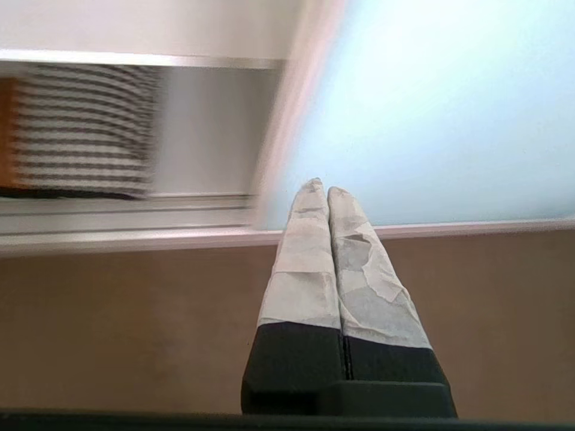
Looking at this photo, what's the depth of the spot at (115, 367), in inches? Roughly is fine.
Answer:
32
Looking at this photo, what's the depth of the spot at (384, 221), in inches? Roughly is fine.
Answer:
35
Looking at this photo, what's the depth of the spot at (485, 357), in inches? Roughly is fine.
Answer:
40
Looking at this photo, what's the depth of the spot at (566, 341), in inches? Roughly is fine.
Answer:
41
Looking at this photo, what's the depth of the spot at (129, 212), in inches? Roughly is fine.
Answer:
33
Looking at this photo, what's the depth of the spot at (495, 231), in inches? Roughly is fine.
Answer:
44
